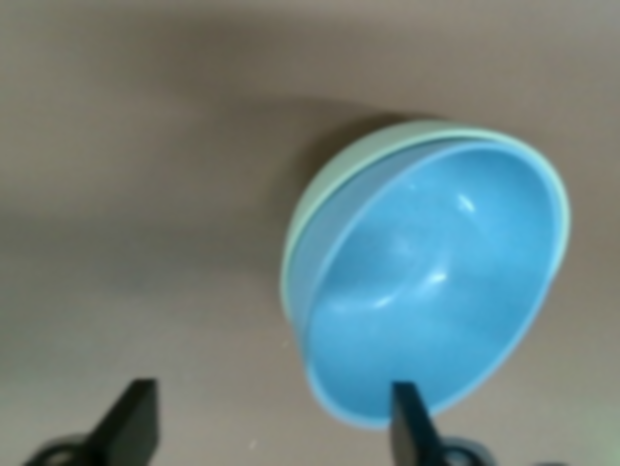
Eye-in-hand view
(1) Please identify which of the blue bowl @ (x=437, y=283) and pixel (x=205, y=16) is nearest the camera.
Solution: pixel (x=205, y=16)
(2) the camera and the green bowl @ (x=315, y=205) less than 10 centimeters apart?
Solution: no
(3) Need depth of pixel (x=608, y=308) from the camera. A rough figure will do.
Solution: approx. 37 centimeters
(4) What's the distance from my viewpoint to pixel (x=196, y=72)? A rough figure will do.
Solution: approx. 22 centimeters
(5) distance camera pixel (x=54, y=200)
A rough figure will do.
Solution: approx. 24 centimeters
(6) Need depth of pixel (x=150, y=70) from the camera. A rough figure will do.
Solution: approx. 21 centimeters
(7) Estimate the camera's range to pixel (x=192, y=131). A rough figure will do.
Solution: approx. 23 centimeters
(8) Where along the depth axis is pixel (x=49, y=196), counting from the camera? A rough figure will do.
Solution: approx. 24 centimeters
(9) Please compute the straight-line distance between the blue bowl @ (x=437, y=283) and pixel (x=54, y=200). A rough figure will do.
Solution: approx. 20 centimeters
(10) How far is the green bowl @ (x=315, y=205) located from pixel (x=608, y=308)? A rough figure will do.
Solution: approx. 27 centimeters
